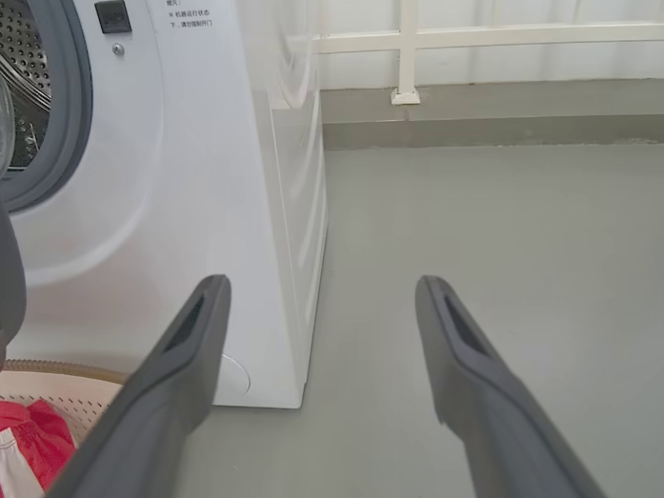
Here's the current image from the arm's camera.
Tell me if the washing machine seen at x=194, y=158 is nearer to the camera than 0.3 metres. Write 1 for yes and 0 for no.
0

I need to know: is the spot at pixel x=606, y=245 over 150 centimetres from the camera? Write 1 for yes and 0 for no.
0

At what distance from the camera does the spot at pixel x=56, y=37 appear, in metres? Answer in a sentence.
In camera coordinates, the spot at pixel x=56, y=37 has a depth of 0.327 metres.

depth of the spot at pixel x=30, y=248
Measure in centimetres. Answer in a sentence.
In this image, the depth of the spot at pixel x=30, y=248 is roughly 45.2 centimetres.

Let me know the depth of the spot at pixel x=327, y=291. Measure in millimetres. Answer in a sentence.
In camera coordinates, the spot at pixel x=327, y=291 has a depth of 762 millimetres.

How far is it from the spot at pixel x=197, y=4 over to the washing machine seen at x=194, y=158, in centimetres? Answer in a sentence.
In the real scene, the spot at pixel x=197, y=4 and the washing machine seen at x=194, y=158 are separated by 11.2 centimetres, point to point.

